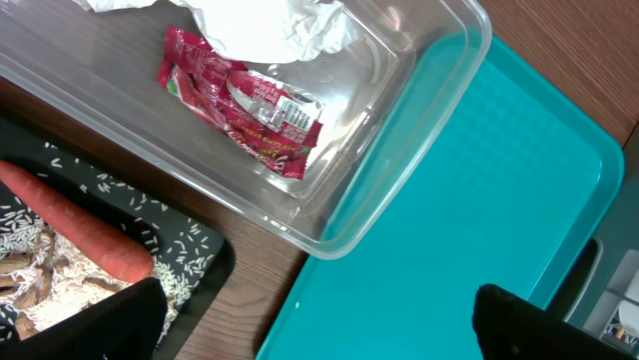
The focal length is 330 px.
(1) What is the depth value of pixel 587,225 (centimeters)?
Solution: 38.3 centimeters or so.
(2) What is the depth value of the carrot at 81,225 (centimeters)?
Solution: 24.2 centimeters or so.
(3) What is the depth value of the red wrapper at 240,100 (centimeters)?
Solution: 25.2 centimeters or so.
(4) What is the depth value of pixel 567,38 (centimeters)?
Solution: 34.1 centimeters or so.
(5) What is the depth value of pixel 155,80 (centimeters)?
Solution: 24.8 centimeters or so.
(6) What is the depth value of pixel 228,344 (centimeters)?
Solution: 31.0 centimeters or so.
